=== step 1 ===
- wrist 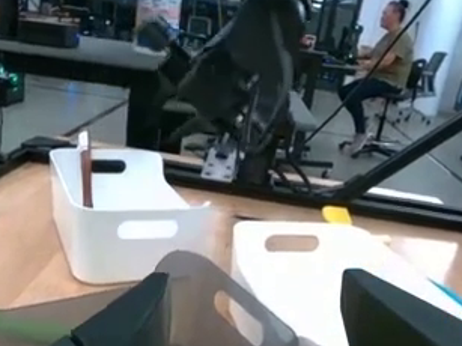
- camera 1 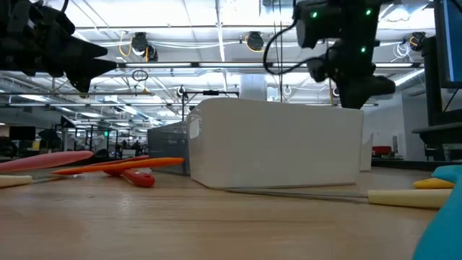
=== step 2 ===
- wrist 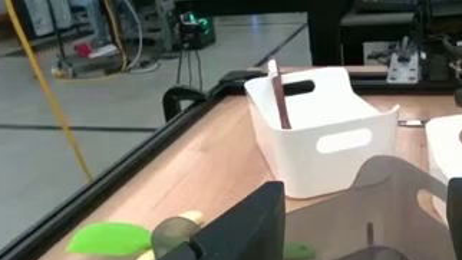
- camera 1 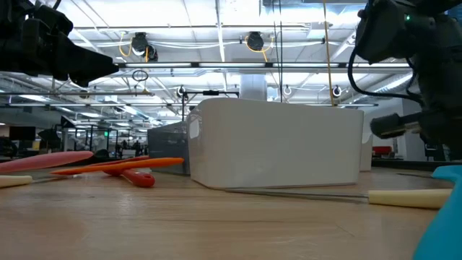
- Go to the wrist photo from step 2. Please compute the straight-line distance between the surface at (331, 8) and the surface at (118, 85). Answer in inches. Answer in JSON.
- {"answer_in": 135.2}
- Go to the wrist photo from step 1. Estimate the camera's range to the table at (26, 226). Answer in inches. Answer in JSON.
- {"answer_in": 21.7}
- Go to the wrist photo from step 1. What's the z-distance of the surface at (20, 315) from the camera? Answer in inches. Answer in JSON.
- {"answer_in": 12.6}
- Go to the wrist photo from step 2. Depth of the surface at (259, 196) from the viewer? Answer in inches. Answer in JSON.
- {"answer_in": 3.8}
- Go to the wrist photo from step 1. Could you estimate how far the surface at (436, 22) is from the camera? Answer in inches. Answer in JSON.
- {"answer_in": 200.4}
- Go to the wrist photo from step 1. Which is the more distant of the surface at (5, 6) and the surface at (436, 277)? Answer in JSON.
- {"answer": "surface at (5, 6)"}
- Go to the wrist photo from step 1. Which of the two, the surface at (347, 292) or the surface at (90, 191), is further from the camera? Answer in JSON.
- {"answer": "surface at (90, 191)"}
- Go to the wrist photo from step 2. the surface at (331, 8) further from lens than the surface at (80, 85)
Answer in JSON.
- {"answer": false}
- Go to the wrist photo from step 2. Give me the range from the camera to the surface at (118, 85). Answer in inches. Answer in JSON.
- {"answer_in": 168.5}
